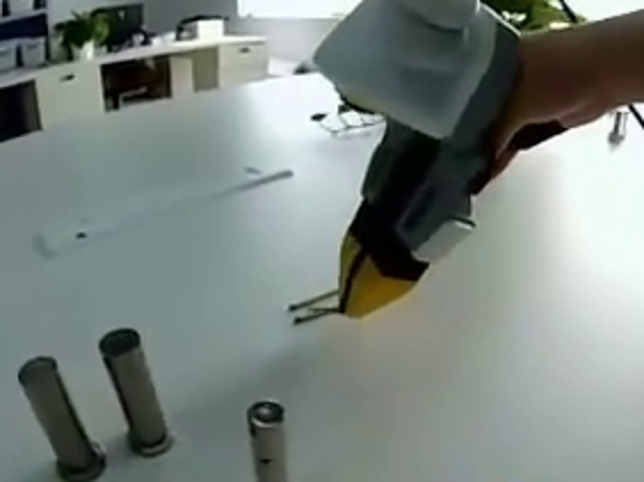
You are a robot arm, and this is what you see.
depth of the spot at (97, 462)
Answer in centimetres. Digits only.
19.9

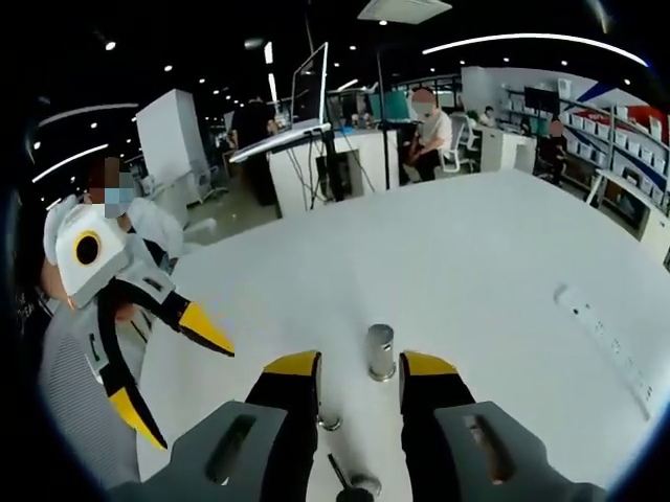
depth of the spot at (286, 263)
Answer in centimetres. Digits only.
34.0

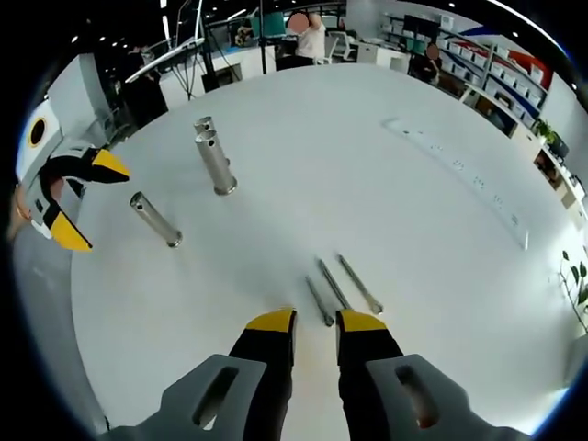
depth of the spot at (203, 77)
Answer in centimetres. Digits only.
128.7

